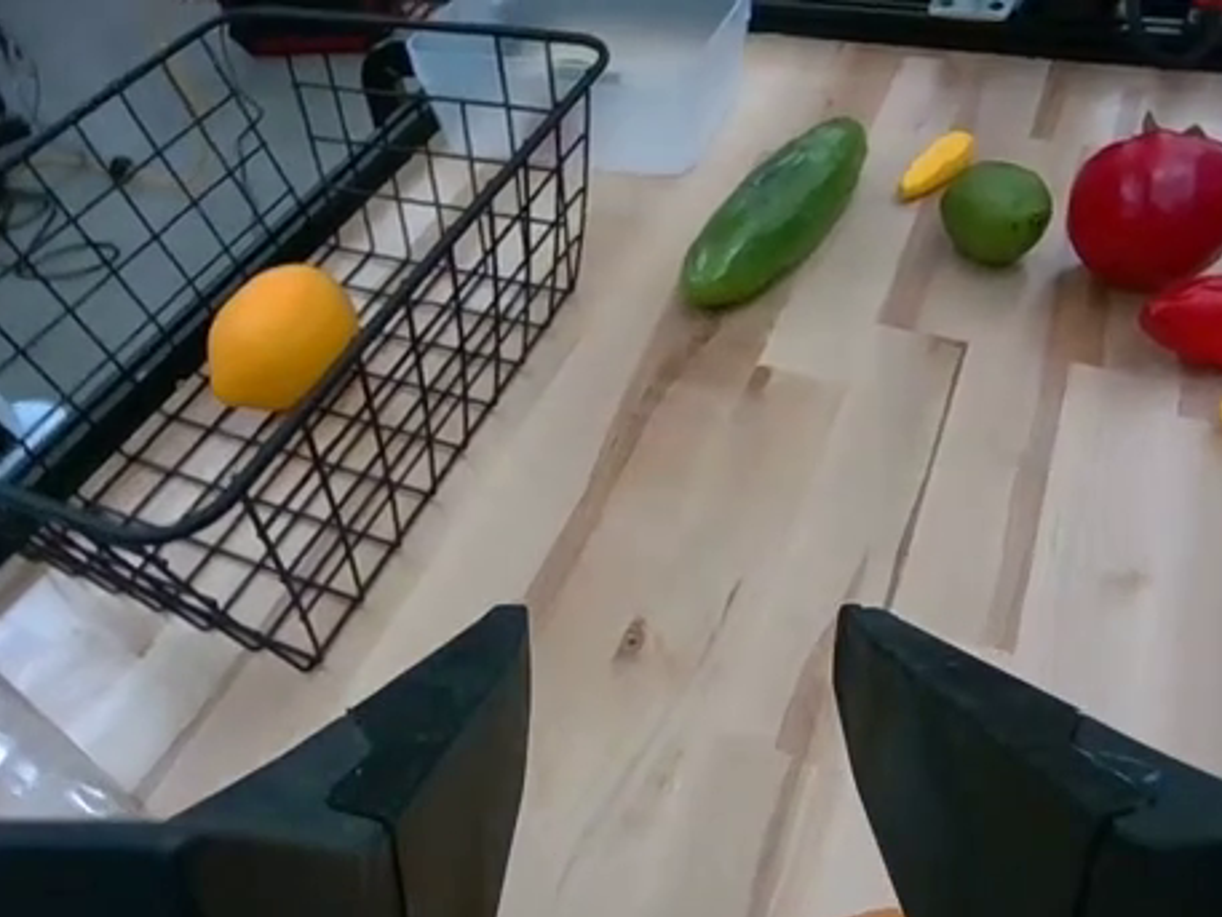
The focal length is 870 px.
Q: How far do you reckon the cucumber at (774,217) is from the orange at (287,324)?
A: approximately 23.6 cm
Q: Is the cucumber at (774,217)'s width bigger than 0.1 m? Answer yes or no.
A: no
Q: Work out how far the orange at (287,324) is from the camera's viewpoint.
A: approximately 38.7 cm
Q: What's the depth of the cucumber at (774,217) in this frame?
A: approximately 42.4 cm
